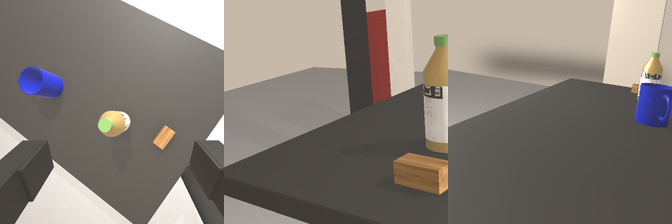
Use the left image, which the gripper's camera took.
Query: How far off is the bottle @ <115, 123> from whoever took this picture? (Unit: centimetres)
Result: 31.6 cm.
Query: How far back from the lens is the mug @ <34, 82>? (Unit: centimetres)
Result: 49.8 cm.
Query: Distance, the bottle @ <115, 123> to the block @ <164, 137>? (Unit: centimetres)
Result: 16.5 cm.
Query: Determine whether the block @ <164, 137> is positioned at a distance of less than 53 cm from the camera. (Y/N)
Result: Y.
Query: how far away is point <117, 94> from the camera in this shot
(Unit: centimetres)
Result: 45.8 cm.
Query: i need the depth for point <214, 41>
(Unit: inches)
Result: 44.2 in.
